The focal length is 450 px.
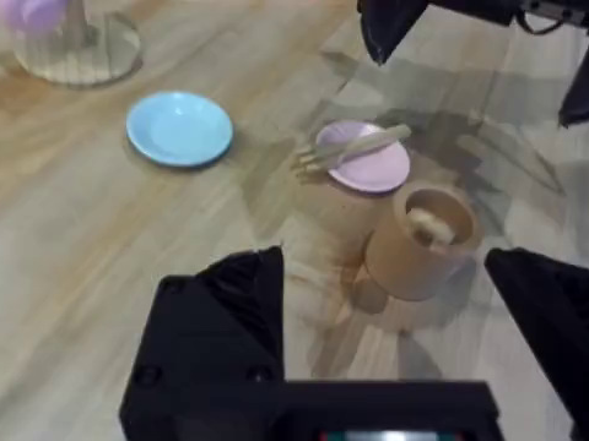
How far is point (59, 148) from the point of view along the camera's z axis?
0.32 m

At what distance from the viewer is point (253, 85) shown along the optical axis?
16.21 inches

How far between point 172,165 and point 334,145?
0.13 meters

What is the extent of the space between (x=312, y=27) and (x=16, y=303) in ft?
1.31

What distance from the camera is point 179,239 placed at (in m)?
0.30

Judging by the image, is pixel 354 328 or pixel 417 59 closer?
pixel 354 328

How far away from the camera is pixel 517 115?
1.544ft

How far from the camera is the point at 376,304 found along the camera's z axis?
298 millimetres

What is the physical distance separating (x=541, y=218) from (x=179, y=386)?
0.36m

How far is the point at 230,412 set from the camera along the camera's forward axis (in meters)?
0.10

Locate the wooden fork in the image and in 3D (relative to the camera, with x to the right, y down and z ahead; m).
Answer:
[352, 146], at (0.047, -0.060, 0.363)

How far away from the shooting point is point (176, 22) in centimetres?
44.7

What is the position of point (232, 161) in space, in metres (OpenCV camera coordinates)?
(-0.048, -0.046, 0.348)

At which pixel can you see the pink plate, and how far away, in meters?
[368,168], 0.368 meters

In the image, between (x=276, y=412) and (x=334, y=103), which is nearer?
(x=276, y=412)

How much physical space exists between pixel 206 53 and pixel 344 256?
0.807 feet

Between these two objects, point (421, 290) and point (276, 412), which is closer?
point (276, 412)

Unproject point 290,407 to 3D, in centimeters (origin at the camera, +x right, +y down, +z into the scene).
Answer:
(-0.1, 4.1, 9.8)

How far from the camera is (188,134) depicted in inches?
13.81

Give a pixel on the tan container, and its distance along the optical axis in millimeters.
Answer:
[421,243], 263 millimeters
